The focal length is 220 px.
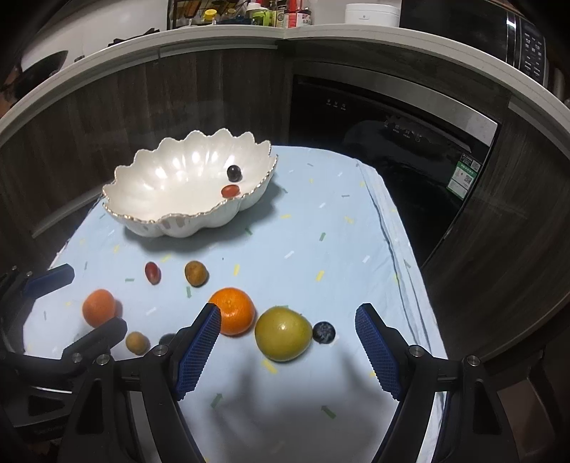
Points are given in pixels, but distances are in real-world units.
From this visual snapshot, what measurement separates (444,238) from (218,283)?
0.45 metres

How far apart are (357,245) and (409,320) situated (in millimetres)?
119

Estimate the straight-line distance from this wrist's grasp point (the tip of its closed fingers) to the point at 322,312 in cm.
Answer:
9.7

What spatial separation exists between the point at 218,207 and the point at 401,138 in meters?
0.40

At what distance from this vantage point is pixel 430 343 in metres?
0.18

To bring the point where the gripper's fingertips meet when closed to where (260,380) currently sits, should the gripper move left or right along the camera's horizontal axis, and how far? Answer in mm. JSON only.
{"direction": "left", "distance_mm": 24}

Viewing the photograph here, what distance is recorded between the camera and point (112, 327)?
0.10m

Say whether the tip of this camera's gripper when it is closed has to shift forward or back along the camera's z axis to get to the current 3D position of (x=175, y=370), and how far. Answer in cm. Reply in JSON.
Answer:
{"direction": "back", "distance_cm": 6.5}

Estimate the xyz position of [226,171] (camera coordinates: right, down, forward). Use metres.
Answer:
(-0.104, -0.128, 0.356)

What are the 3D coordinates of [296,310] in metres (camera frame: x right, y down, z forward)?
(0.010, 0.065, 0.215)

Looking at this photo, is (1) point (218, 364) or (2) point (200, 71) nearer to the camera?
(1) point (218, 364)

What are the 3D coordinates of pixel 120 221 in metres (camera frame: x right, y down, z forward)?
(-0.218, -0.031, 0.226)

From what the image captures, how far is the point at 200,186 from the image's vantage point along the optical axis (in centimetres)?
35.3

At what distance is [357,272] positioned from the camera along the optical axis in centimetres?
24.9

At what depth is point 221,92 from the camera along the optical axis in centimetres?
50.9

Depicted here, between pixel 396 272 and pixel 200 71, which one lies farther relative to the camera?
pixel 200 71

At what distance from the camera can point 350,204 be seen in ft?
1.12

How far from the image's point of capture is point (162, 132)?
49.2 centimetres

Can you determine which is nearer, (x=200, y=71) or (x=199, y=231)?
(x=199, y=231)

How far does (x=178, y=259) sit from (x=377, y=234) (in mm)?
269

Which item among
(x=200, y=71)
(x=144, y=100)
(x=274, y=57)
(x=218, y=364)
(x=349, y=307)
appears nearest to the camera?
(x=218, y=364)

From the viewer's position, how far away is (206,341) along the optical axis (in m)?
0.09

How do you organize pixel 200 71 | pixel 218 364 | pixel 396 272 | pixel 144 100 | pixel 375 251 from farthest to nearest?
pixel 200 71, pixel 144 100, pixel 375 251, pixel 396 272, pixel 218 364

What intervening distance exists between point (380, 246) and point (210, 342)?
0.816 ft

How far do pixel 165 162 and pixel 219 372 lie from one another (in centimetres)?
38.4

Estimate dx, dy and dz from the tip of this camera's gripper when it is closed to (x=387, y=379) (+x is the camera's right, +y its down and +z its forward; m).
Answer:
(0.039, 0.016, -0.060)

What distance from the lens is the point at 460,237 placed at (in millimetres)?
352
